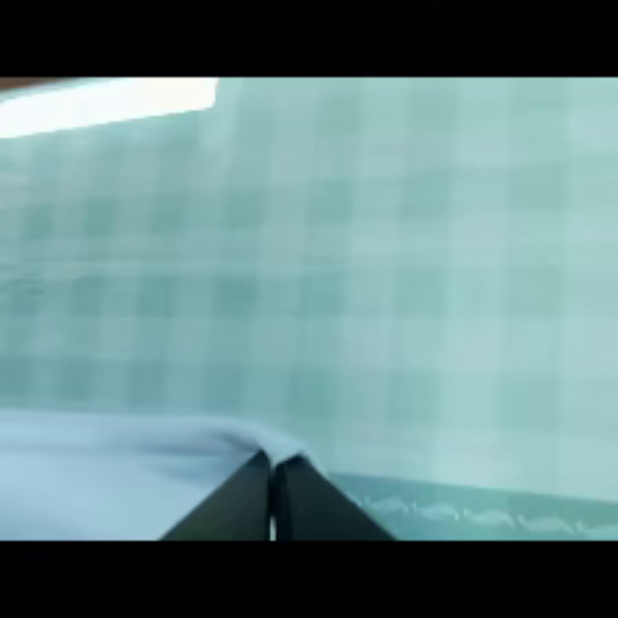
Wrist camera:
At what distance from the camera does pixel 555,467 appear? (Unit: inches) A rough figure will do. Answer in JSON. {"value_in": 16}
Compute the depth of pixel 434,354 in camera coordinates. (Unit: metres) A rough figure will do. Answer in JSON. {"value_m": 0.46}
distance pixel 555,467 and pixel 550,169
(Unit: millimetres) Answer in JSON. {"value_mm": 207}
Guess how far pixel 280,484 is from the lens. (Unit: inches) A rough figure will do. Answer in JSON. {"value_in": 7}
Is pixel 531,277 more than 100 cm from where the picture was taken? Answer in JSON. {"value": false}
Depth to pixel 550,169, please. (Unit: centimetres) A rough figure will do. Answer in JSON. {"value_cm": 45}
